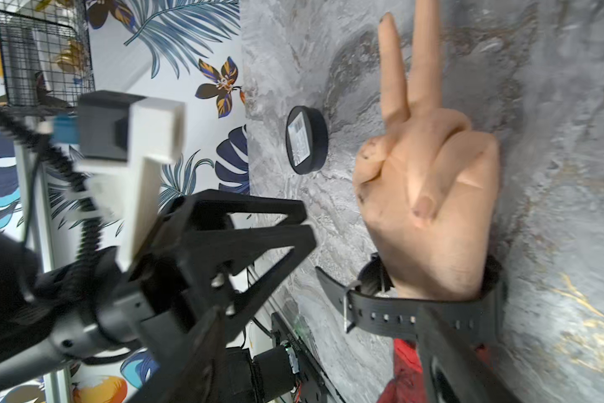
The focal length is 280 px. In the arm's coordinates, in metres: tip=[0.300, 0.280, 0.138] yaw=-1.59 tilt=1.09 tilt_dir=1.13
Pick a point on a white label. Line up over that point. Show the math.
White label: pixel (298, 135)
Where the gripper would land: (484, 265)
Offset right in the picture ≈ -0.253 m
Offset up in the picture ≈ 0.060 m
Picture right, in the arm's axes = (cos(yaw), sin(yaw)) = (cos(-1.59), sin(-1.59)) = (-0.019, -1.000)
Picture up, in the arm's axes = (-sin(yaw), cos(yaw)) = (1.000, -0.019)
Move = offset right * picture right + offset up * picture up = -0.253 * (-0.019, -1.000) + 0.060 * (1.000, -0.019) = (0.065, 0.252) m
Goal = tip + move = (0.300, 0.280) + (0.065, 0.252) = (0.365, 0.532) m
Length of the move = sqrt(0.065^2 + 0.252^2) = 0.260 m
Already lined up (within 0.02 m)? 0.260 >= 0.02, so no
